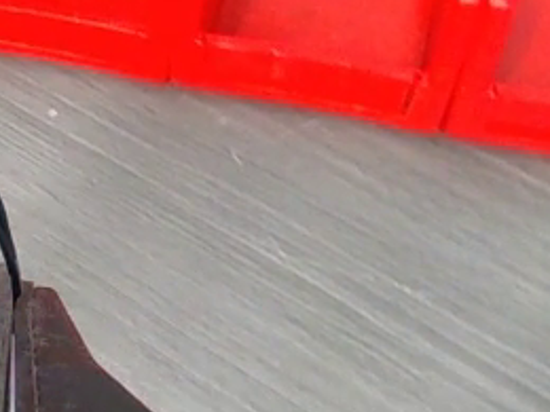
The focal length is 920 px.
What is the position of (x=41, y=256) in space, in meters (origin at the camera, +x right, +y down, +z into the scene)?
(-0.116, 0.026, 0.447)

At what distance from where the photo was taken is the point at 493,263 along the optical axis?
44.8cm

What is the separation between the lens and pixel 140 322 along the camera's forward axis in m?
0.441

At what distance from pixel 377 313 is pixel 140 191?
0.124 m

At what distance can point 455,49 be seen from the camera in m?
0.399

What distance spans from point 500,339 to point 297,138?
127 mm

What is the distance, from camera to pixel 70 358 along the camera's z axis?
0.348ft

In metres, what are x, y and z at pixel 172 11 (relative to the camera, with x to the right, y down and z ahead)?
(-0.046, -0.086, 0.407)

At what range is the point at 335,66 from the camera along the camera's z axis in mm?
415

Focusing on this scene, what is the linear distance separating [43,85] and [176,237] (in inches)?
4.21

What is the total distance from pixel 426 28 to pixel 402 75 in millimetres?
62

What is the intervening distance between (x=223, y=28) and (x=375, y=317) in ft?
0.520

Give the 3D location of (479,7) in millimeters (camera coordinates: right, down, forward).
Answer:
(76, -78, 389)

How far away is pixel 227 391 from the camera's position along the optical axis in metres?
0.435

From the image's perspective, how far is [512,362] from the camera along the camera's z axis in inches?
17.29

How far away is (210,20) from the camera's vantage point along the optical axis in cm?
43.8

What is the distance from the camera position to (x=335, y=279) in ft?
1.463
